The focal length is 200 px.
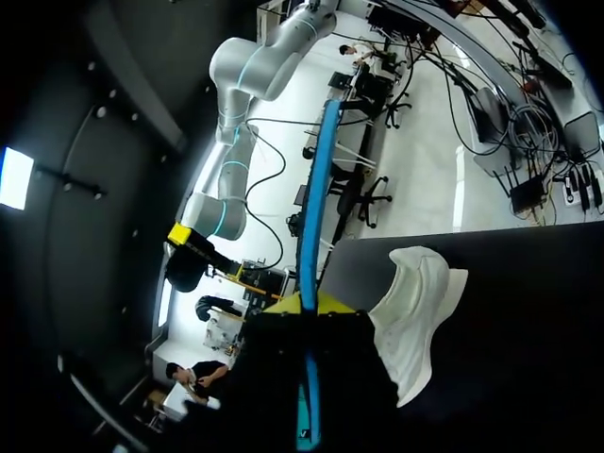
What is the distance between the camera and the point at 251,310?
275.3 cm

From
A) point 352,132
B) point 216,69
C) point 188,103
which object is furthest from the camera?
point 352,132

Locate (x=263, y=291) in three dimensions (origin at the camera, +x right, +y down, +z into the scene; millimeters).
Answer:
(-572, 930, 2534)

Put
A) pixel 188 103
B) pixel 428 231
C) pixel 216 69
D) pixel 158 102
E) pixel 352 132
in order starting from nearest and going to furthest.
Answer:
pixel 216 69, pixel 428 231, pixel 158 102, pixel 188 103, pixel 352 132

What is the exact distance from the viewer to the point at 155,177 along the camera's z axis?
8.579 feet

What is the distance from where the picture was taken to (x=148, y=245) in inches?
106.81

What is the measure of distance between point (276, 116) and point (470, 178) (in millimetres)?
3482

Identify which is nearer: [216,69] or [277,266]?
[216,69]

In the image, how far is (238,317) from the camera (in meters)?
2.592

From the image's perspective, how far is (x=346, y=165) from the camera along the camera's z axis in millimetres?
3282

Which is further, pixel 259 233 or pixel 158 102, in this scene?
pixel 259 233

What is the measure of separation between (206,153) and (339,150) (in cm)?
230.7

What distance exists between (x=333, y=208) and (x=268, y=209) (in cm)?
111.5

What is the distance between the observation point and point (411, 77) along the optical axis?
2230mm

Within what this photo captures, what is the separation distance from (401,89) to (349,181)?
201.8cm

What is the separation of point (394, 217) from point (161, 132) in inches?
126.05

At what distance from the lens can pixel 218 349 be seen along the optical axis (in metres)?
3.116

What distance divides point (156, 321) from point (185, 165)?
3.043m

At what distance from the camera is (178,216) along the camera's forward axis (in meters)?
2.923

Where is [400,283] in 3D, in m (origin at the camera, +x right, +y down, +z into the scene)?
(0.145, 0.094, 0.272)

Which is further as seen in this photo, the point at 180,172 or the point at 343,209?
the point at 180,172

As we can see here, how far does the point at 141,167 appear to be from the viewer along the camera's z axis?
218.5cm

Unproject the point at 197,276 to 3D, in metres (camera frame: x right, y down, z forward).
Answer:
(-0.195, 0.099, 0.311)
